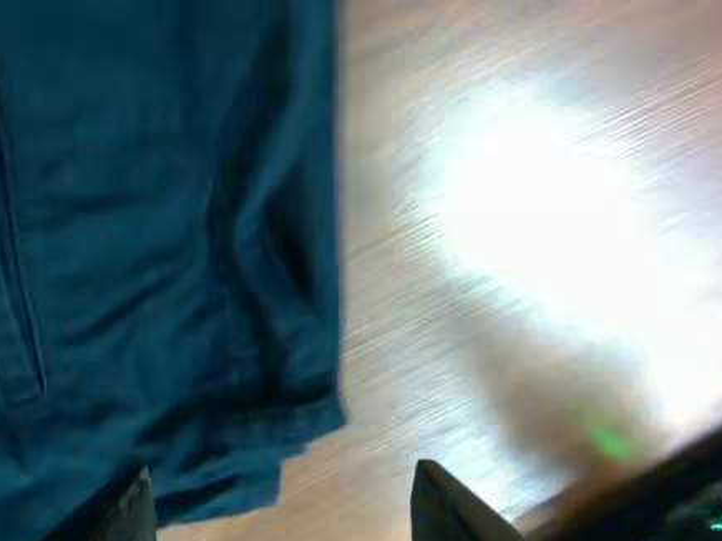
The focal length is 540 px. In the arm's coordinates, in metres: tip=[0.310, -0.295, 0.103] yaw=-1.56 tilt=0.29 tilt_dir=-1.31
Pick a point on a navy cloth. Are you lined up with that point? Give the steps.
Navy cloth: at (47, 321)
Going straight down, the gripper lands at: (197, 276)
Offset right in the picture ≈ -0.053 m
Offset up in the picture ≈ -0.012 m
Picture right, in the arm's axes = (cos(yaw), sin(yaw)) = (cos(-1.56), sin(-1.56)) = (0.011, -1.000)
Picture up, in the arm's axes = (-sin(yaw), cos(yaw)) = (1.000, 0.011)
Move = offset right × picture right + offset up × picture up = -0.053 × (0.011, -1.000) + (-0.012) × (1.000, 0.011) = (-0.013, 0.053) m
Goal = tip + move = (0.310, -0.295) + (-0.013, 0.053) = (0.297, -0.242) m
Length of the move = √((-0.013)² + 0.053²) = 0.055 m
Lined up (within 0.02 m)? 0.055 ≥ 0.02, so no
